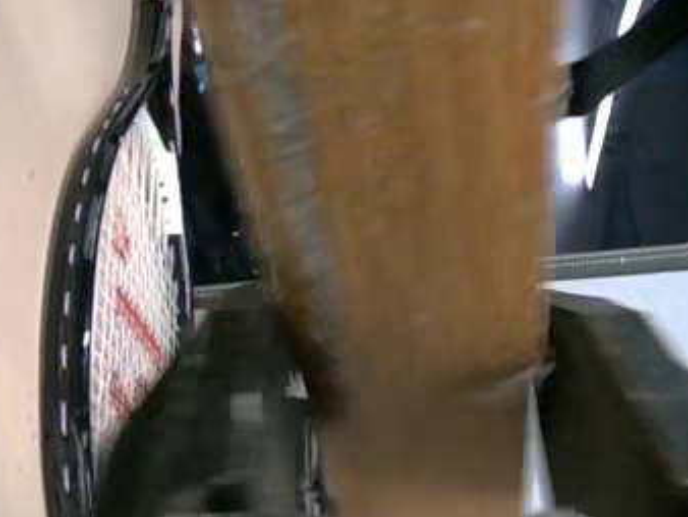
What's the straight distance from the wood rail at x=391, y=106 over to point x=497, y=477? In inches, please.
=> Roughly 2.1 in.
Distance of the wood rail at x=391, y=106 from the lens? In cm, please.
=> Roughly 8.5 cm.
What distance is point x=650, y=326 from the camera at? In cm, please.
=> Point x=650, y=326 sits about 9.3 cm away.
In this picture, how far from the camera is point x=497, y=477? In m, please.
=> Point x=497, y=477 sits about 0.108 m away.
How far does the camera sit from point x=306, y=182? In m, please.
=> 0.089 m or so.
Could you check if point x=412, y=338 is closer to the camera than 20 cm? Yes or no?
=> Yes.
